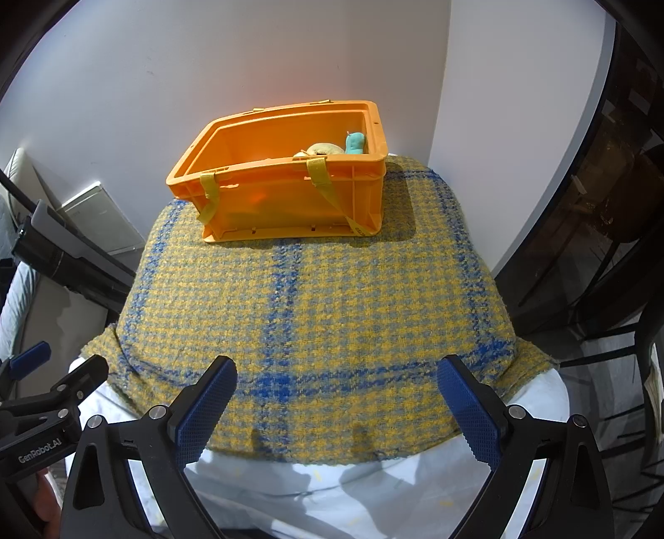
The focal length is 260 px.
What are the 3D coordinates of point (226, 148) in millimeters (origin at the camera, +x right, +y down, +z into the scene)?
(-199, -231, 419)

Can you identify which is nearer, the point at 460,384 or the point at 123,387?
the point at 460,384

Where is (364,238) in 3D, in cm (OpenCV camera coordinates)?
(4.8, -4.5, 37.1)

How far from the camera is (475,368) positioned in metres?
0.247

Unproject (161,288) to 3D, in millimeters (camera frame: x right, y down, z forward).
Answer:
(-271, 28, 343)

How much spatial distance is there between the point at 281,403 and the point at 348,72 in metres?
0.542

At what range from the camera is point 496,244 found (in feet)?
0.986

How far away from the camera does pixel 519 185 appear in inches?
9.19

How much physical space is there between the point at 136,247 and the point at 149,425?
1109 mm

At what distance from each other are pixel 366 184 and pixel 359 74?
28.4 centimetres

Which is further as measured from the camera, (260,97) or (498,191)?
(260,97)

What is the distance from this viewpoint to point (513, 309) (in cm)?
73.6

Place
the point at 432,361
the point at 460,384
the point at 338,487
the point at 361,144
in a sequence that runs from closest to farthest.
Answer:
1. the point at 460,384
2. the point at 338,487
3. the point at 432,361
4. the point at 361,144

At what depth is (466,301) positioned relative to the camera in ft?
0.979

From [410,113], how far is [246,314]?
487mm

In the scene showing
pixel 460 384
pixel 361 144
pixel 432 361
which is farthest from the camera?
pixel 361 144

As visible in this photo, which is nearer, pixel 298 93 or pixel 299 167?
pixel 299 167

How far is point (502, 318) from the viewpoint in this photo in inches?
10.87

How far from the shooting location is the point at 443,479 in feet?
0.566

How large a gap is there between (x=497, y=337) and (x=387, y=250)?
0.631ft

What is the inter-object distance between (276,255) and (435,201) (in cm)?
27.8

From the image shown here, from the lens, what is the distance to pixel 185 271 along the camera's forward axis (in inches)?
14.12

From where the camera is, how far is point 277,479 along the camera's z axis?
7.82 inches
